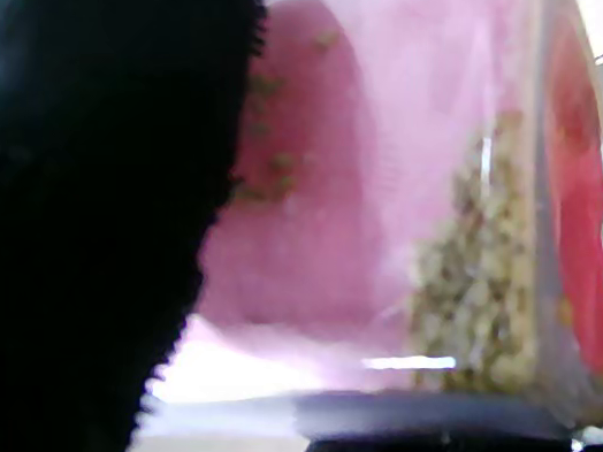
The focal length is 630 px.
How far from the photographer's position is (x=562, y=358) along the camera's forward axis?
7.4 cm

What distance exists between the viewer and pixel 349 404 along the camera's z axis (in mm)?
81

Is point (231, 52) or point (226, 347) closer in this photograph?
point (231, 52)

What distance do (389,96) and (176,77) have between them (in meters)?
0.031

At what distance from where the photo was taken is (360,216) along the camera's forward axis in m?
0.081

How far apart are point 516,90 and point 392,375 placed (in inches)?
1.49

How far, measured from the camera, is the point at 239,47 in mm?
65

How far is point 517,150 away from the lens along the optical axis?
0.237ft

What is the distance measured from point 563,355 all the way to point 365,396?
26mm

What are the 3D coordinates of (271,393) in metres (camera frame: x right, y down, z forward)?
(-0.004, 0.022, 0.085)

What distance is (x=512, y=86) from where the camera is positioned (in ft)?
0.244

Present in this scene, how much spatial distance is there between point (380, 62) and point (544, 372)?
4.6cm

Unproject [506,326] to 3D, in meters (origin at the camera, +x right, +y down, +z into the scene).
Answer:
(0.023, 0.011, 0.068)

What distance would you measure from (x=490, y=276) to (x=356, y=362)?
2.0 centimetres

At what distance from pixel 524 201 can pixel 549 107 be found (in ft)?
0.048

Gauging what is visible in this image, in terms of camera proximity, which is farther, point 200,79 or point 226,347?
point 226,347

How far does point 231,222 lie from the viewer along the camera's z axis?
0.294ft

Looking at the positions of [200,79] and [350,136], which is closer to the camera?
[200,79]

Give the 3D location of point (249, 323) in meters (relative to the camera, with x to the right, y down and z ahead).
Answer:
(-0.006, 0.013, 0.086)

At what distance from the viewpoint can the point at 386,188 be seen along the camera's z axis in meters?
0.080

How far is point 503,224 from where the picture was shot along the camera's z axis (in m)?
0.071
